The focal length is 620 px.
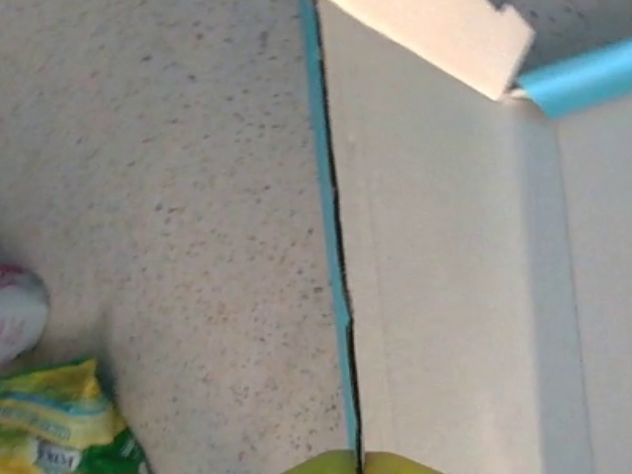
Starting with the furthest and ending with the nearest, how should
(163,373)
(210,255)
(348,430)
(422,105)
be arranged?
(163,373), (210,255), (348,430), (422,105)

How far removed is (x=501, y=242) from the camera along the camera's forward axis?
0.782 feet

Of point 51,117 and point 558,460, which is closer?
point 558,460

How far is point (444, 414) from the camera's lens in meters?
0.256

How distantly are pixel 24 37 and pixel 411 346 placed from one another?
0.294 metres

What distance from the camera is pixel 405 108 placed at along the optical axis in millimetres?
259

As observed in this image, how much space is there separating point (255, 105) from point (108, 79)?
10.0 centimetres

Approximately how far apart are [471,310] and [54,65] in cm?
27.8

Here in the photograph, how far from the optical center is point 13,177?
404 mm

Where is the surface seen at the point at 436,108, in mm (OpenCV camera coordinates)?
(49, -52, 251)

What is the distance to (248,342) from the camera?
323mm

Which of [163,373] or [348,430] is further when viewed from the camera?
[163,373]

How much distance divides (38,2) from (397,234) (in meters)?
0.259

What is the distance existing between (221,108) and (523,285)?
17.0cm

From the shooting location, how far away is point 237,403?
1.091 feet

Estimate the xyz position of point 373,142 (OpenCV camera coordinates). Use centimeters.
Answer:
(2.5, -4.1, 26.9)

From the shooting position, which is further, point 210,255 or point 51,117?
point 51,117

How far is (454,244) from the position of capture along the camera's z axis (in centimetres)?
25.0

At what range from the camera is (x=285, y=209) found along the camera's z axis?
0.987 feet

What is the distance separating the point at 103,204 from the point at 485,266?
0.228 metres

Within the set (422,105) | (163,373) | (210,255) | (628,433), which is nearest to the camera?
(628,433)

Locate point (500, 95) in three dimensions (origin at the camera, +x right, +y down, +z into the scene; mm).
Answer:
(69, -53, 228)

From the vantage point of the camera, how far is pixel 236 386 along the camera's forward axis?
332 millimetres
